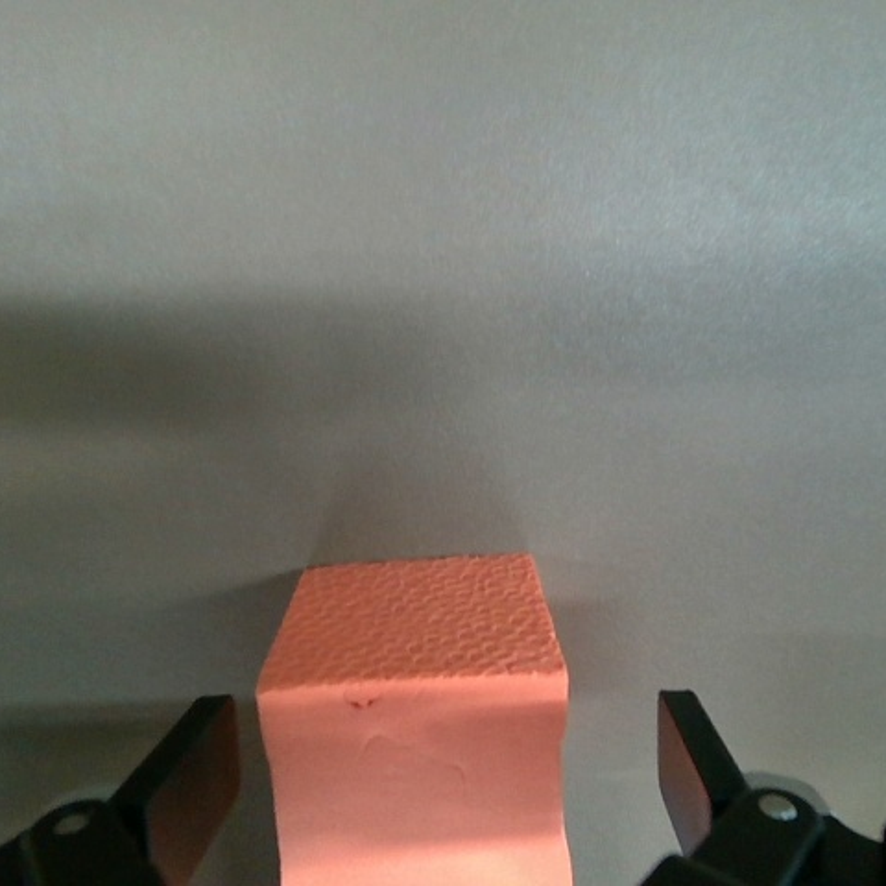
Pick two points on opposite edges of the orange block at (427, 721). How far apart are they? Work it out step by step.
Real size: about 5.5 cm
Opposite edges: (263, 725), (566, 719)
Size in the image = sqrt((566 - 263)^2 + (725 - 719)^2) = 303 px
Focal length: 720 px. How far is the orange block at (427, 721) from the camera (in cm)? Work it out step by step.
Distance = focal length * real size / size in the image = 720 * 5.5 / 303 = 13.1 cm
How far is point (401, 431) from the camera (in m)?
0.181
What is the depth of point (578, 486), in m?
0.188
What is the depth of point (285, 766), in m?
0.131
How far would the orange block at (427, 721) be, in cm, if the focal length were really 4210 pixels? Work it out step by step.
Distance = focal length * real size / size in the image = 4210 * 5.5 / 303 = 76.4 cm
